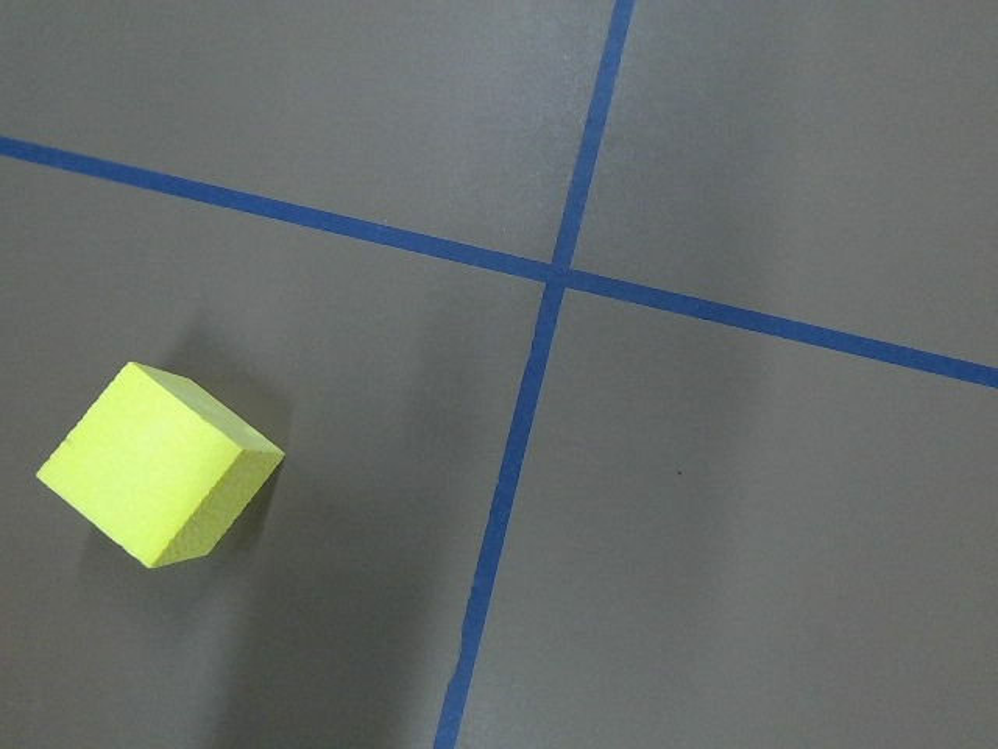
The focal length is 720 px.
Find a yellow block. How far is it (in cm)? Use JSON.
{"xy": [161, 467], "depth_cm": 29.2}
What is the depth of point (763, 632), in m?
0.347
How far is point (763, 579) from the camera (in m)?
0.350
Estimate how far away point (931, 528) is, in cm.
35.4
